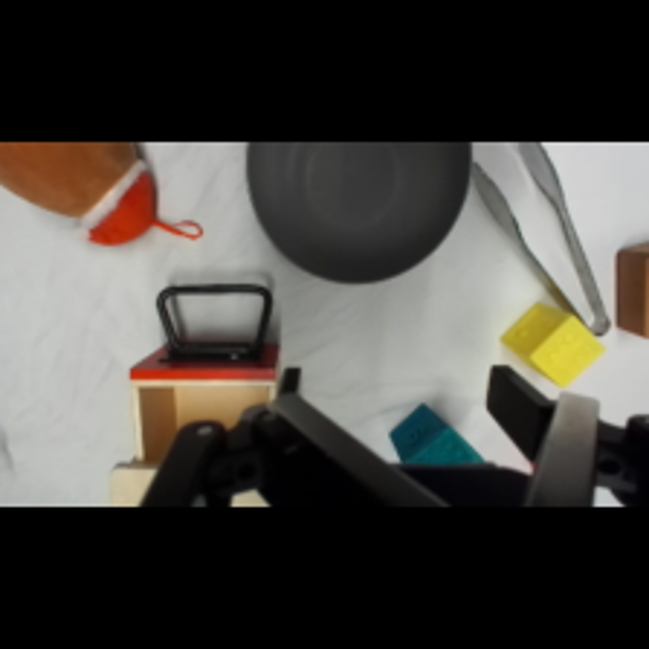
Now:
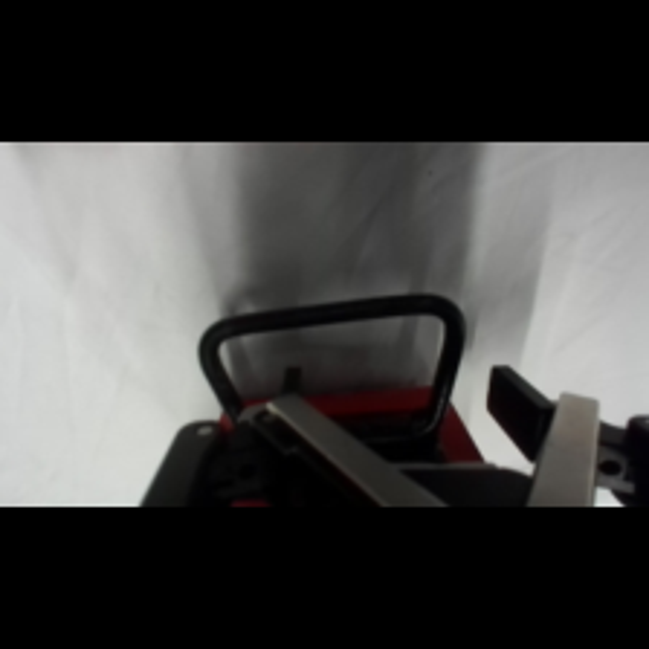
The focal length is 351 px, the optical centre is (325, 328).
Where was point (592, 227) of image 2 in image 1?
[342, 309]
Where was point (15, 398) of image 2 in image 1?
[50, 367]
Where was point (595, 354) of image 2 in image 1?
[355, 370]
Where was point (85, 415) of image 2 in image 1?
[86, 380]
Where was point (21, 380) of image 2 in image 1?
[57, 357]
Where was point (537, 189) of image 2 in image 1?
[315, 291]
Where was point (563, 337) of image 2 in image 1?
[338, 360]
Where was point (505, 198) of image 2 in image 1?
[302, 293]
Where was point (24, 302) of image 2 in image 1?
[71, 317]
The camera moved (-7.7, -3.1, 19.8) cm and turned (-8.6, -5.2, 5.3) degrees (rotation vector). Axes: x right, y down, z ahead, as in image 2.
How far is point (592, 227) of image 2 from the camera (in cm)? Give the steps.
Match in image 1: (342, 309)
Lens distortion: small
Corrected for the turn = (342, 309) rotated by (8.6, 5.2, -5.3) degrees = (370, 252)
Shift in x = 370 − 592 = -222 px
Pixels from centre = 370 − 325 = 45 px
Depth = (focal length × move right − pixels from centre × move ahead) / shift = (351 × (-7.7) − 45 × 19.8) / (-222) = (-2702.7 − 891) / (-222) = -3593.7 / (-222) = 16.2 cm
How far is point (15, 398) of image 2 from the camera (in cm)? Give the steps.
Match in image 1: (50, 367)
Lens distortion: small
Corrected for the turn = (50, 367) rotated by (8.6, 5.2, -5.3) degrees = (102, 335)
Shift in x = 102 − 15 = 87 px
Pixels from centre = 102 − 325 = -223 px
Depth = (focal length × move right − pixels from centre × move ahead) / shift = (351 × (-7.7) − (-223) × 19.8) / 87 = (-2702.7 − (-4415.4)) / 87 = 1712.7 / 87 = 19.7 cm
